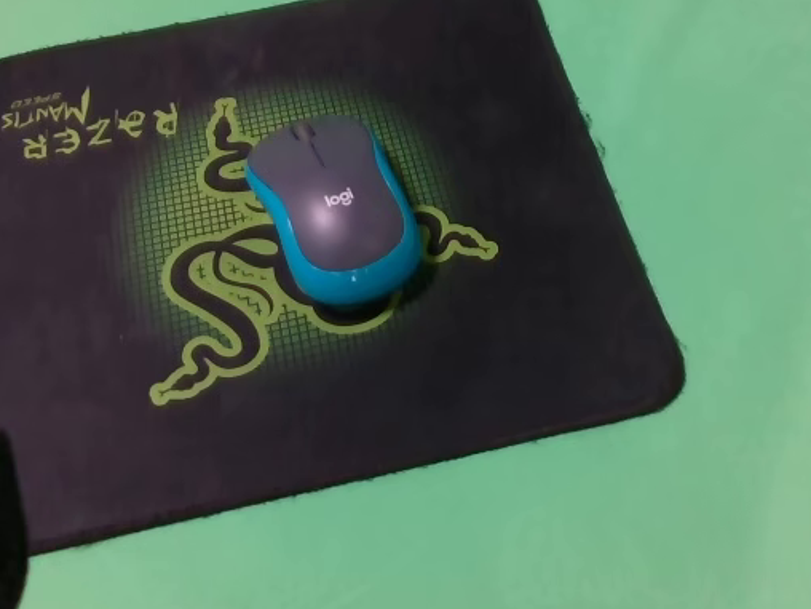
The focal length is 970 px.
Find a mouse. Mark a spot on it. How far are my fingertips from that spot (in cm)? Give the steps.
Where the fingertips would meet: at (410, 485), depth ≈ 12.4 cm
Mouse: at (320, 175), depth ≈ 37.3 cm
Ahead = object depth - fingertip depth = 37.3 - 12.4 = 24.9 cm
Right of the fingertips ≈ -2.8 cm
Down from the fingertips ≈ -5.9 cm
Straight-line distance = √(ahead² + right² + down²) = √(24.9² + (-2.8)² + (-5.9)²) = 25.7 cm
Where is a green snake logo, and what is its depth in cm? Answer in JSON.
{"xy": [227, 275], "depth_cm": 39.1}
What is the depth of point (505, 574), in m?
0.326
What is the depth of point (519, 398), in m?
0.357
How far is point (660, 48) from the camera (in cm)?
44.1
